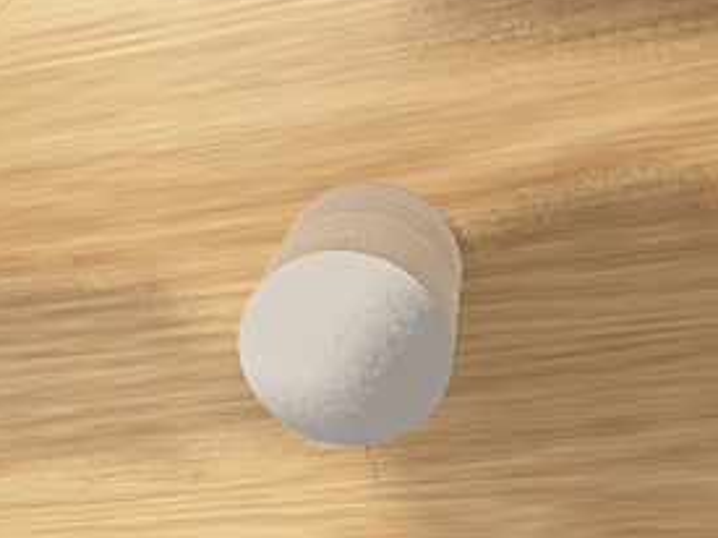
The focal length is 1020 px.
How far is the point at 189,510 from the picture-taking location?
189 mm

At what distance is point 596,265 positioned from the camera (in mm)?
161

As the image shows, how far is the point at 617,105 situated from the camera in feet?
0.50

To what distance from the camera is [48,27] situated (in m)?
0.16

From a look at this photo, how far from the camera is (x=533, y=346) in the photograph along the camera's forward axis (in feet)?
0.55

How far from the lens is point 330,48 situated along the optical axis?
0.505ft

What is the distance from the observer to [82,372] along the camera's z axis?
7.13 inches

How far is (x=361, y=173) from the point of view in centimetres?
16.1
